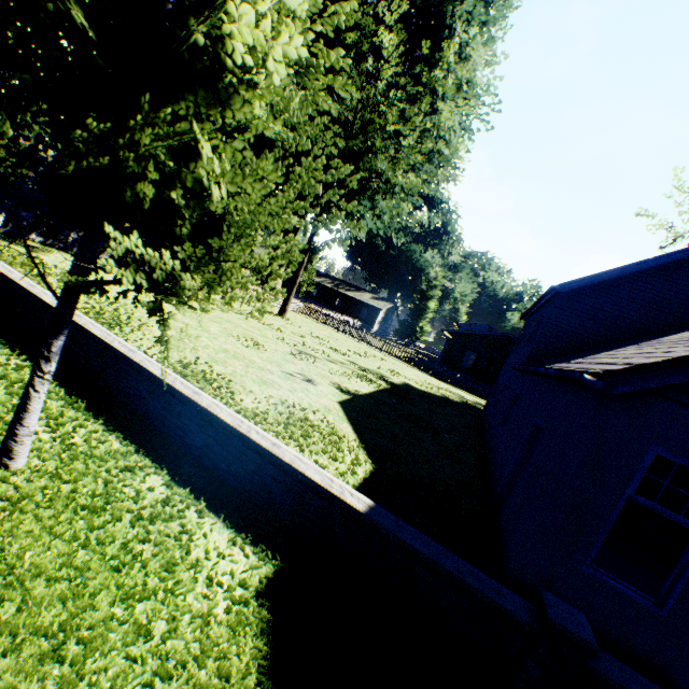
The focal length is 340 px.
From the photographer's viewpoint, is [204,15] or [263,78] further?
[263,78]

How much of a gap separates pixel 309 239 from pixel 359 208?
906 inches

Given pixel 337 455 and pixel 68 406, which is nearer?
pixel 68 406

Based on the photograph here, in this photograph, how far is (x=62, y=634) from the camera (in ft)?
8.06

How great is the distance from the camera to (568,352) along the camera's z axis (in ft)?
44.6

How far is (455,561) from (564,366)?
4973mm

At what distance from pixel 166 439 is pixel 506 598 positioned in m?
4.79

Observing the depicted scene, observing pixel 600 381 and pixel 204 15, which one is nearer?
pixel 204 15

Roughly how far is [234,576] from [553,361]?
987 centimetres

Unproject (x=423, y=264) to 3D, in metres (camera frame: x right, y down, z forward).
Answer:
(15.00, -15.21, 65.31)

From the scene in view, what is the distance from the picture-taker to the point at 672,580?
4.70 metres

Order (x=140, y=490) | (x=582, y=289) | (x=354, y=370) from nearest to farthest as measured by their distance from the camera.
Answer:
(x=140, y=490)
(x=582, y=289)
(x=354, y=370)

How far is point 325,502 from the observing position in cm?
430

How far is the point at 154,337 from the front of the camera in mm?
9477

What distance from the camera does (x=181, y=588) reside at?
3.12 meters

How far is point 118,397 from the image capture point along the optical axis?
567cm

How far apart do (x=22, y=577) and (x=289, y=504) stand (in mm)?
2556

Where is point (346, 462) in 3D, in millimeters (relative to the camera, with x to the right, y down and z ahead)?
(33, 2373, 6934)

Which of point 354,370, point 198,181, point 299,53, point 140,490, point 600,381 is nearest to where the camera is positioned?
point 299,53

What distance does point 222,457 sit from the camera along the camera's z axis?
489 centimetres

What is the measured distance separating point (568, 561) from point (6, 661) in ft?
20.7

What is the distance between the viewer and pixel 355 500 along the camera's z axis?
4211 mm

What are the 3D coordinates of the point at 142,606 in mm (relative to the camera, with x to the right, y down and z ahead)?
(-1670, 2168, 2850)
